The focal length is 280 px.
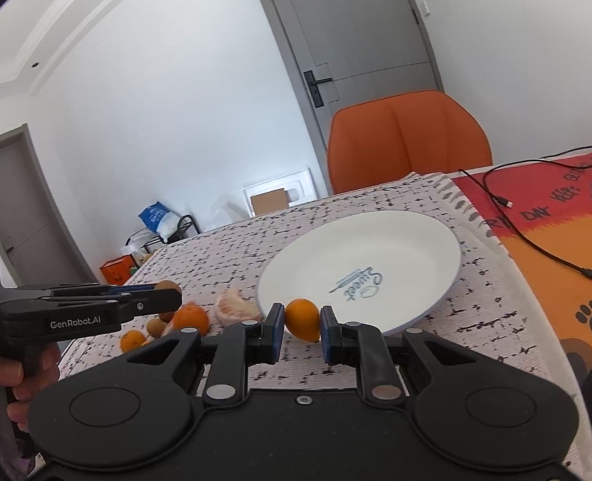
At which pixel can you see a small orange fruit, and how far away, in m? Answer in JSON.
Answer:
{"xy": [302, 319], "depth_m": 0.131}

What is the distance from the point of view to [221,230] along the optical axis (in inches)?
23.88

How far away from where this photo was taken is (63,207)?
204.2cm

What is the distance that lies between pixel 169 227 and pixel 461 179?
75.14 inches

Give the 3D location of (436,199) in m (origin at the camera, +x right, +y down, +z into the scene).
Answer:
(0.215, -0.063, 0.391)

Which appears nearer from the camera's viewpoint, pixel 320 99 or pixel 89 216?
pixel 320 99

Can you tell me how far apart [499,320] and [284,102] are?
1.69m

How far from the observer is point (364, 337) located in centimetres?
8.7

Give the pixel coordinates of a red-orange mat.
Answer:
[553,236]

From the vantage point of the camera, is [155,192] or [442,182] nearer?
[442,182]

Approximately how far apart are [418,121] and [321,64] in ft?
3.34

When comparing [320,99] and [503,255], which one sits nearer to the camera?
[503,255]

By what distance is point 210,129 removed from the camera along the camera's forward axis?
1.72 meters

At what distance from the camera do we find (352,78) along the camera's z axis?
1447mm

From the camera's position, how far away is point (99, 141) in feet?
5.96

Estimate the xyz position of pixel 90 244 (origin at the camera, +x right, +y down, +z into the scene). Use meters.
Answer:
(-2.087, 0.034, 2.296)

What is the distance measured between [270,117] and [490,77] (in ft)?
4.17

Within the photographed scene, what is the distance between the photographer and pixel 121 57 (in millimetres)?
1484

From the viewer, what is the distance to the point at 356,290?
0.28m
